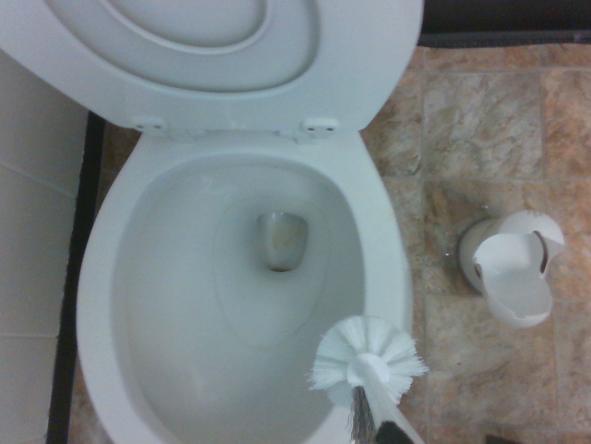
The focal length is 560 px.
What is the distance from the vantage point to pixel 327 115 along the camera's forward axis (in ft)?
1.795

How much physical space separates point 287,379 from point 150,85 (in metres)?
0.370

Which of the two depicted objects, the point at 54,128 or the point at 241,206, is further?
the point at 54,128

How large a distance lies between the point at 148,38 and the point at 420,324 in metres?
0.635

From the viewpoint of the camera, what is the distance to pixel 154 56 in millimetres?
490

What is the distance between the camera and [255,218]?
834mm

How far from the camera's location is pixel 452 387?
88.0 cm

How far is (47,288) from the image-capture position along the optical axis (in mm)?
912

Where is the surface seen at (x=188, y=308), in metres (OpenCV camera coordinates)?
(-0.140, 0.119, 0.725)

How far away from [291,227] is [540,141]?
1.472 feet

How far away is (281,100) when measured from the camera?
0.527 meters

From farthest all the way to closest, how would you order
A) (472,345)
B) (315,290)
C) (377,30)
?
(472,345) → (315,290) → (377,30)

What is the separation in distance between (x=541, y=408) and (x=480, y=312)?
0.536ft

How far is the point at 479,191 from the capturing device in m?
0.947

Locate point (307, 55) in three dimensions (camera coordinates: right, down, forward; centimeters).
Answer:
(0.9, -13.4, 46.9)

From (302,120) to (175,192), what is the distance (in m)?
0.207

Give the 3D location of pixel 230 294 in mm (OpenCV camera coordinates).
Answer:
(-92, 108, 772)

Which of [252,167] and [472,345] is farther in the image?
[472,345]

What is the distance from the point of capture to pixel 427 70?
1005mm

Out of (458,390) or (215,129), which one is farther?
(458,390)

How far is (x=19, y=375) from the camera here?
849 millimetres

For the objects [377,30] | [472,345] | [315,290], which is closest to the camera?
[377,30]

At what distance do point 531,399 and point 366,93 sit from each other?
0.601 metres
